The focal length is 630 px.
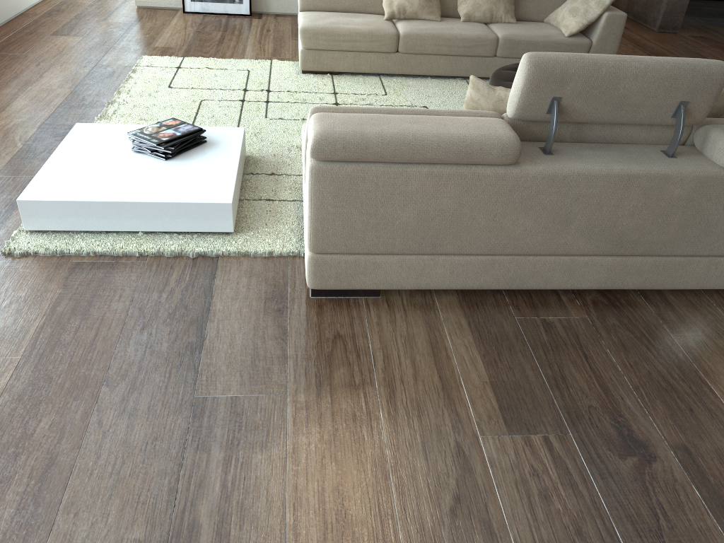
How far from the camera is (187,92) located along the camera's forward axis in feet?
14.5

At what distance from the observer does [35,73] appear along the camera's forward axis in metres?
4.59

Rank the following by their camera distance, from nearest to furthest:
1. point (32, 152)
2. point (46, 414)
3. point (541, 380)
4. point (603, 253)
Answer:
point (46, 414), point (541, 380), point (603, 253), point (32, 152)

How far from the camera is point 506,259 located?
8.15 feet

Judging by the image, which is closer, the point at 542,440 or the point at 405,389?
the point at 542,440

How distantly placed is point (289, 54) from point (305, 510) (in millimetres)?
4542

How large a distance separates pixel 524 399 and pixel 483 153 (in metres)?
0.86

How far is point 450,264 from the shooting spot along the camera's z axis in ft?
8.10

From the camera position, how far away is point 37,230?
274 cm

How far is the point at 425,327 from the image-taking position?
7.91 feet

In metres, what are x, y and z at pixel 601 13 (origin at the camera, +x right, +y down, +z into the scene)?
(1.88, -2.03, 4.92)

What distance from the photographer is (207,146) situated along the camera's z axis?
3241 millimetres

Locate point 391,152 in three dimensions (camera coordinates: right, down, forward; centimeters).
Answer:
(10, -41, 218)

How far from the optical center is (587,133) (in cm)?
250

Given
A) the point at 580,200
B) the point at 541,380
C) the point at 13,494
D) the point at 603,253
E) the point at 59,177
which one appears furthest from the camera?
the point at 59,177

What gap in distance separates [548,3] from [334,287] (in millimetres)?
4068

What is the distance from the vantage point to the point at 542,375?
2.23m

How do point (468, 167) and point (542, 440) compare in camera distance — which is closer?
point (542, 440)

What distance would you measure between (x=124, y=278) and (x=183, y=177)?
619 mm

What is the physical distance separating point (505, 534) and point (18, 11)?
21.4 feet

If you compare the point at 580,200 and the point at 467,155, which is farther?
the point at 580,200

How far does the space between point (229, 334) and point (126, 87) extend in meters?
2.85

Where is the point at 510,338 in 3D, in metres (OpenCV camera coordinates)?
(0.57, 0.25, 2.39)
